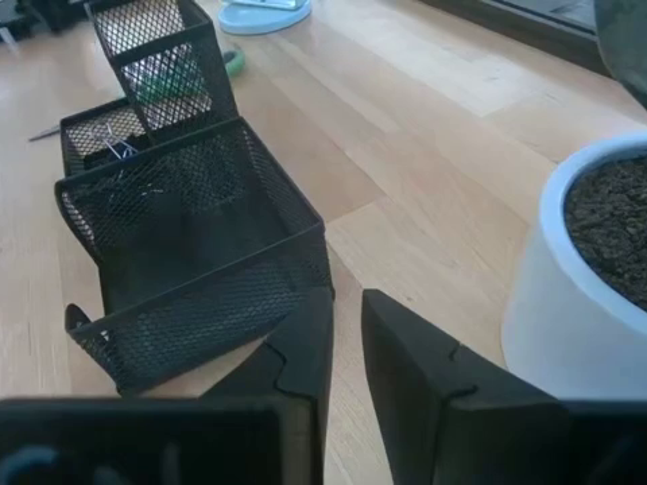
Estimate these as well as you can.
### Estimate the distance from the camera to the point at (337, 237).
(1) 13.8 in
(2) 9.6 in
(3) 6.6 in
2

### Next: the point at (522, 30) or the point at (432, 434), which is closer to the camera?
(1) the point at (432, 434)
(2) the point at (522, 30)
1

### What's the 3D distance the point at (190, 307) to the point at (124, 392)?
(1) 1.9 in
(2) 1.3 in
(3) 2.9 in
1

